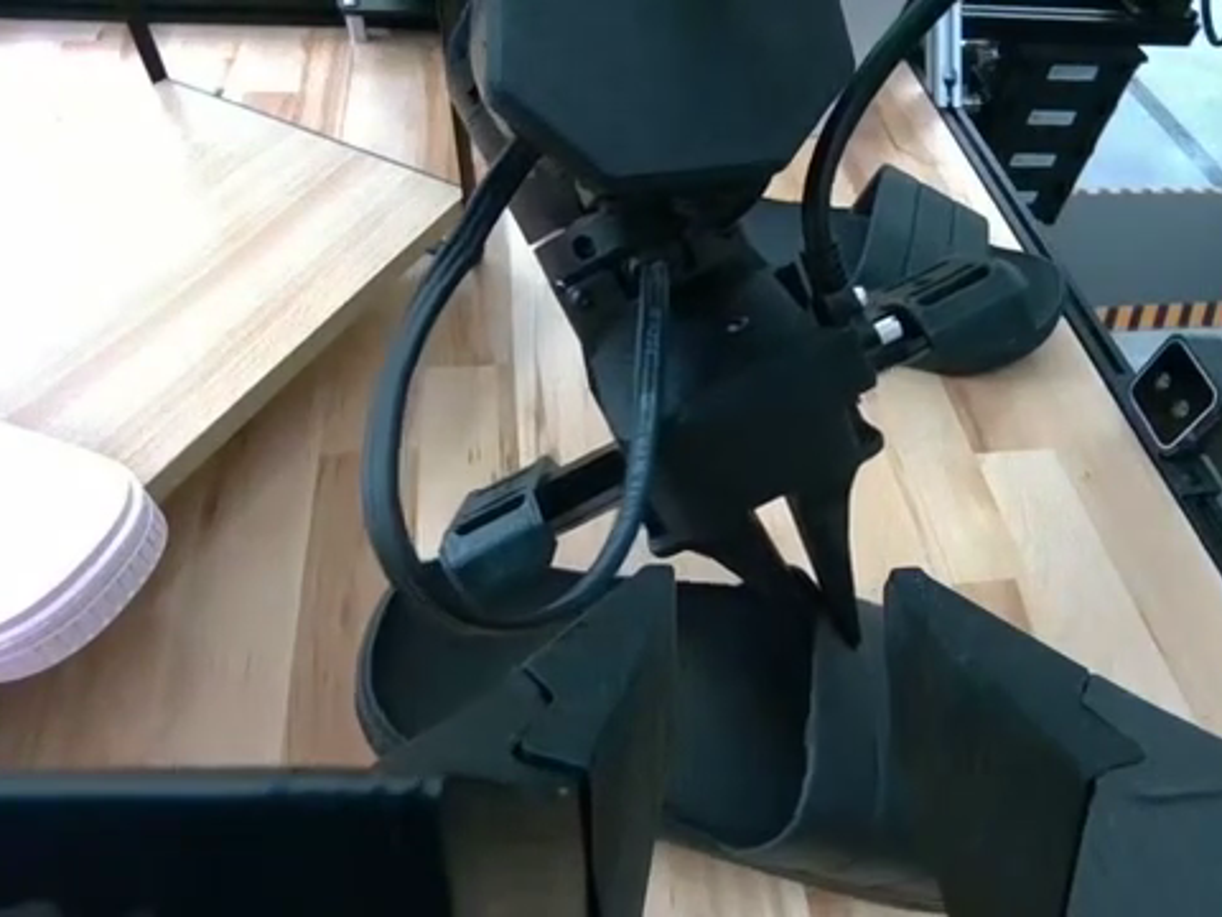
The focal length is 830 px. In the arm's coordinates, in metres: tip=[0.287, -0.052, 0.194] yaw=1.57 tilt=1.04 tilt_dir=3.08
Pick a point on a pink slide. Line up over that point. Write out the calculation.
Pink slide: at (29, 520)
Where the gripper would land: below the image
Error right in the image ≈ -0.212 m
Error up in the image ≈ 0.094 m
Image right, in the arm's axes = (cos(yaw), sin(yaw)) = (cos(1.57), sin(1.57)) = (0.001, 1.000)
Image up, in the arm's axes = (-sin(yaw), cos(yaw)) = (-1.000, 0.001)
Move = error right × image right + error up × image up = -0.212 × (0.001, 1.000) + 0.094 × (-1.000, 0.001) = (-0.094, -0.212) m
Target = tip + move = (0.287, -0.052) + (-0.094, -0.212) = (0.193, -0.264) m
Length of the move = √((-0.094)² + (-0.212)²) = 0.232 m
Lined up already (within 0.02 m)? 0.232 ≥ 0.02, so no
